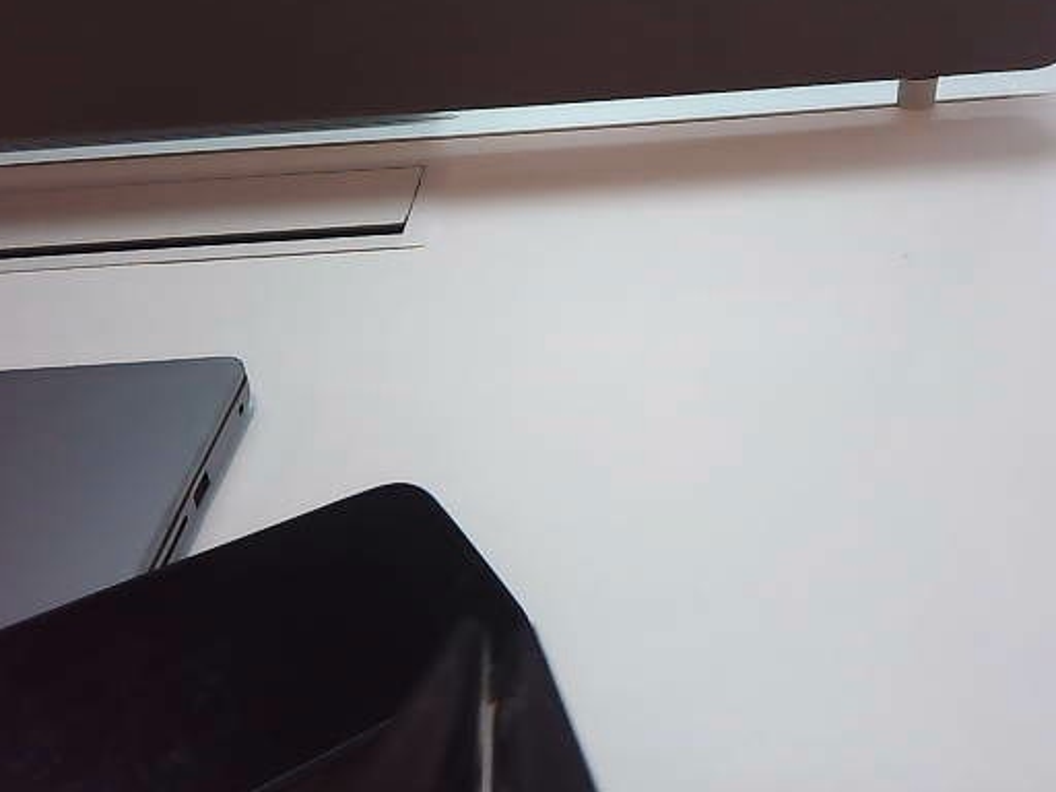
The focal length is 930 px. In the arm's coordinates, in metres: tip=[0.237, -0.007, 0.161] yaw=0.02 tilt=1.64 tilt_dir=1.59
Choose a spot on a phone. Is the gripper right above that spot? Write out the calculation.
Phone: pixel (205, 652)
Where the gripper would land: below the picture
Gap right in the picture ~ -0.101 m
Gap up in the picture ~ 0.108 m
Picture right, in the arm's axes = (cos(yaw), sin(yaw)) = (cos(0.02), sin(0.02)) = (1.000, 0.020)
Picture up, in the arm's axes = (-sin(yaw), cos(yaw)) = (-0.020, 1.000)
Move = gap right * picture right + gap up * picture up = -0.101 * (1.000, 0.020) + 0.108 * (-0.020, 1.000) = (-0.103, 0.106) m
Target = tip + move = (0.237, -0.007) + (-0.103, 0.106) = (0.134, 0.099) m
Distance to move = sqrt((-0.103)**2 + 0.106**2) = 0.148 m
Lined up (within 0.02 m)? 0.148 >= 0.02, so no
